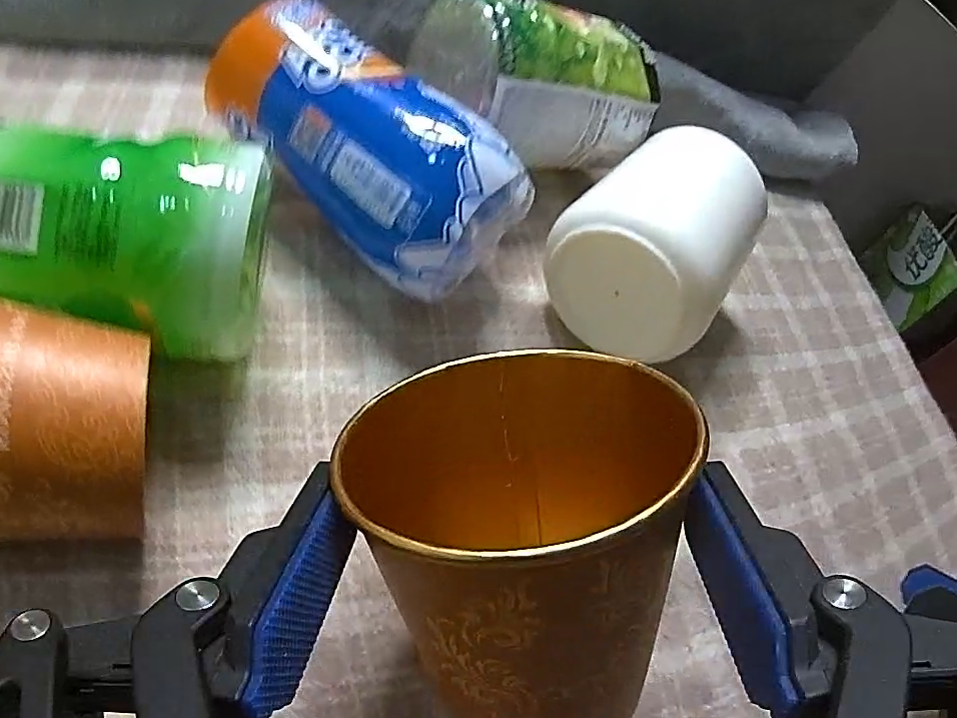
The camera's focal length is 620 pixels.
Q: If the green bottle at pixel (119, 231) is struck on the side facing away from the white cup, which way does it get knocked from the camera's view, left or right? Format: JSON
A: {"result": "right"}
Q: If this photo were placed immediately to the left of another photo, would the white cup be closer to the join than to this photo's outer edge? Format: JSON
A: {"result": "yes"}
Q: If a depth cutoff kept only the closer of the green bottle at pixel (119, 231) and the white cup, would the green bottle at pixel (119, 231) be cut out? Format: JSON
A: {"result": "no"}
